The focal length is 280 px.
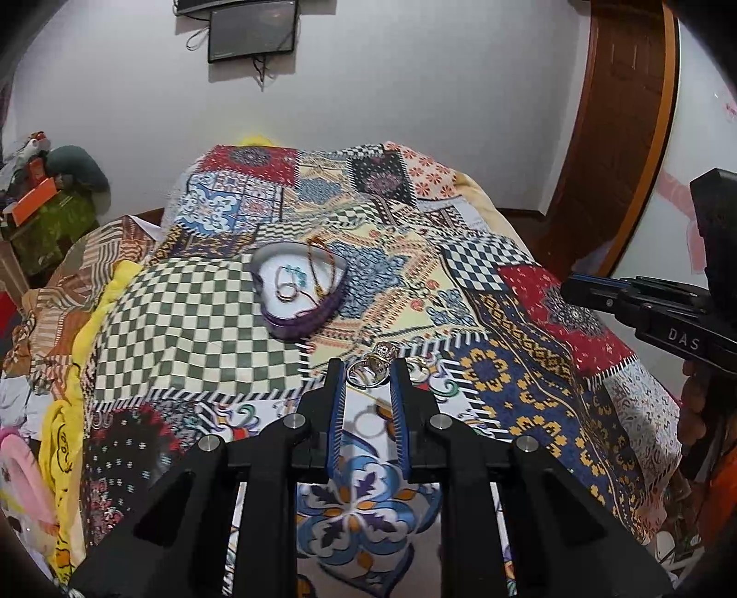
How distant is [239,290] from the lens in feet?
0.908

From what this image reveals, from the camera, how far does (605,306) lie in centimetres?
12.8

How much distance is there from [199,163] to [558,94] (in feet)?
7.119

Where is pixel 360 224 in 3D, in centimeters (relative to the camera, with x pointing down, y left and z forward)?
(-10.5, 1.2, 40.1)

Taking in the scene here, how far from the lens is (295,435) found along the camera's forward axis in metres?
0.072

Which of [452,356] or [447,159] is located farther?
[447,159]

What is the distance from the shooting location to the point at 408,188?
25.60 inches

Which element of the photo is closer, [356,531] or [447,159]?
[356,531]

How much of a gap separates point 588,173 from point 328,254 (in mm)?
2055

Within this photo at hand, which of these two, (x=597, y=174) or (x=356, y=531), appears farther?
(x=597, y=174)

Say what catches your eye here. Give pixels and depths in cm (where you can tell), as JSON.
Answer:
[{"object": "silver ring", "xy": [371, 365]}, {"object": "patchwork bedspread", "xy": [198, 321], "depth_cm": 24.3}, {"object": "heart-shaped purple jewelry box", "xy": [300, 290], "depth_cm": 26.8}, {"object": "wooden door", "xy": [617, 129]}]

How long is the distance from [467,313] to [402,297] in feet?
0.221

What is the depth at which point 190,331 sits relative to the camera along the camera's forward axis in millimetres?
233

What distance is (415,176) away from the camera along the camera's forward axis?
68.1cm

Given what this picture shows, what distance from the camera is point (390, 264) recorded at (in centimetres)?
31.9

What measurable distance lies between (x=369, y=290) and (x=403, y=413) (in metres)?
0.216

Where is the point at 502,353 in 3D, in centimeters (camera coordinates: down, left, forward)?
(4.8, -11.4, 22.1)

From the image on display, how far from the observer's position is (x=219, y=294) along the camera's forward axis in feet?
0.878
